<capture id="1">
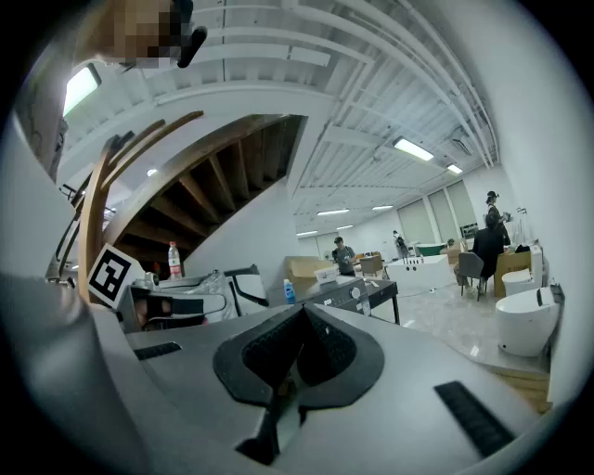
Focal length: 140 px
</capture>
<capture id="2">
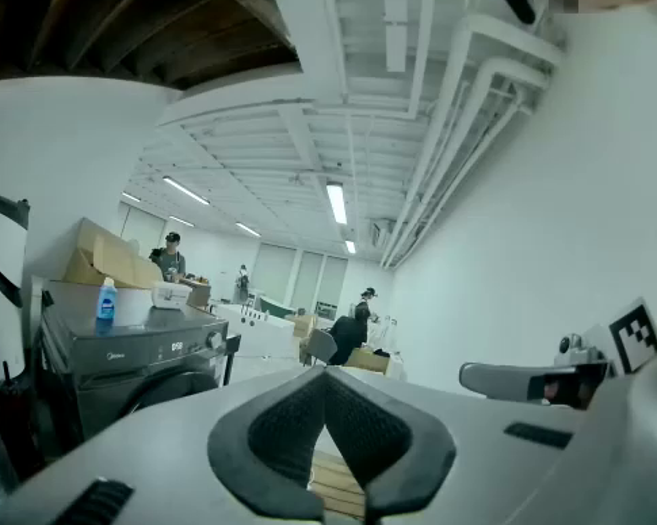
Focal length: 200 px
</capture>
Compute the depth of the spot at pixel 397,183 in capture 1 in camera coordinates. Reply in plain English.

Maybe 3.61 meters.

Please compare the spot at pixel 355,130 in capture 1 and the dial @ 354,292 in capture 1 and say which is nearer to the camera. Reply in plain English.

The dial @ 354,292 in capture 1 is closer to the camera.

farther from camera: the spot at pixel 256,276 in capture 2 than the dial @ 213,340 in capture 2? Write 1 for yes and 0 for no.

1

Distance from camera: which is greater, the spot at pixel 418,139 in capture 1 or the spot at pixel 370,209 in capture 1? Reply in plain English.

It's the spot at pixel 370,209 in capture 1.

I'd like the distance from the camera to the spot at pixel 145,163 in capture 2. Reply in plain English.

About 3.01 meters.

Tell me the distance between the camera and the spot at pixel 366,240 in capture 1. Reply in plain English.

It's 5.54 meters away.

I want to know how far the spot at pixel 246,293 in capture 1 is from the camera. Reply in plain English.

That's 1.39 meters.

